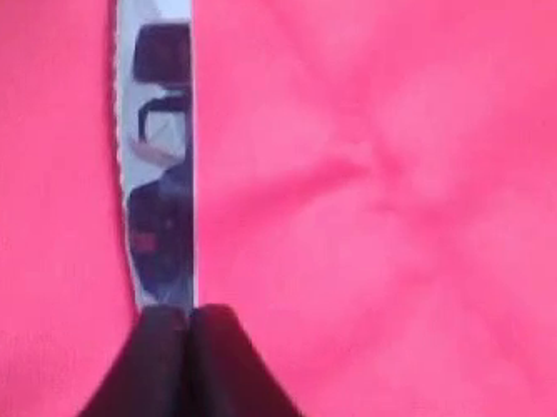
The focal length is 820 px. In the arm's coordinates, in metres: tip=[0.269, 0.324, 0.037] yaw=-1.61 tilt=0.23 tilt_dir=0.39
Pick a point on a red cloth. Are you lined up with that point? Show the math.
Red cloth: pixel (457, 62)
Where the gripper would land: (208, 268)
Error right in the image ~ 0.047 m
Error up in the image ~ 0.043 m
Image right, in the arm's axes = (cos(yaw), sin(yaw)) = (cos(-1.61), sin(-1.61)) = (-0.039, -0.999)
Image up, in the arm's axes = (-sin(yaw), cos(yaw)) = (0.999, -0.039)
Move = error right * image right + error up * image up = 0.047 * (-0.039, -0.999) + 0.043 * (0.999, -0.039) = (0.041, -0.049) m
New position = tip + move = (0.269, 0.324) + (0.041, -0.049) = (0.310, 0.275) m
Distance to move = sqrt(0.041**2 + (-0.049)**2) = 0.064 m
Lined up (within 0.02 m)? 0.064 >= 0.02, so no
